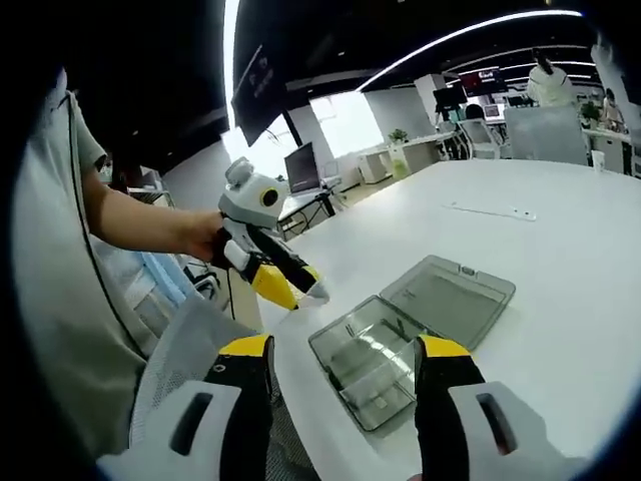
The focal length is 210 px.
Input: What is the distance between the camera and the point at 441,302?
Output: 25.9 centimeters
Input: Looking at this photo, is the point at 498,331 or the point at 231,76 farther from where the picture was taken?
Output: The point at 231,76
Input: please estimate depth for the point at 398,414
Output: 16.5 centimeters
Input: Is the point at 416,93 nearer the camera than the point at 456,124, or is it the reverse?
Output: The point at 456,124
